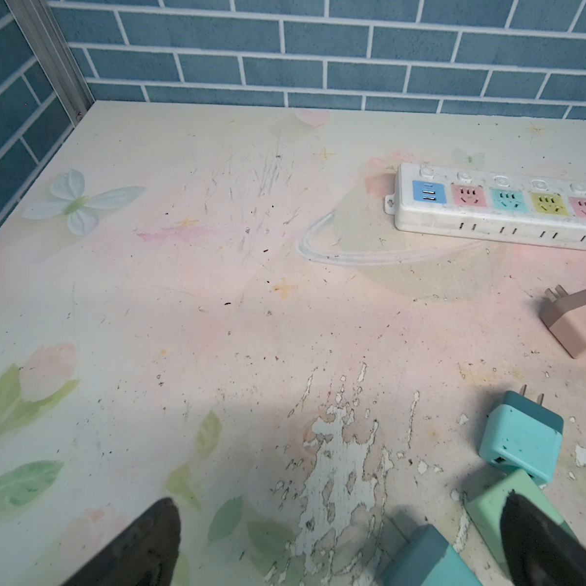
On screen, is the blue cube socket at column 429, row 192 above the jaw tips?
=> Yes.
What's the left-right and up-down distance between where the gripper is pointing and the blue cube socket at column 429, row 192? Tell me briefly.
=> Shift it 9.5 centimeters right and 3.9 centimeters up.
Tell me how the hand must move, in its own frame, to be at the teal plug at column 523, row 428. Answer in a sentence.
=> It's 12.1 centimeters right, 7.1 centimeters down and 9.7 centimeters forward in the gripper's frame.
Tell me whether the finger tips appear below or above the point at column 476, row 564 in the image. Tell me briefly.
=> In the image, the finger tips are above the point at column 476, row 564.
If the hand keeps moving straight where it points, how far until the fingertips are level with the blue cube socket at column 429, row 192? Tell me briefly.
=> Around 29.6 centimeters to go.
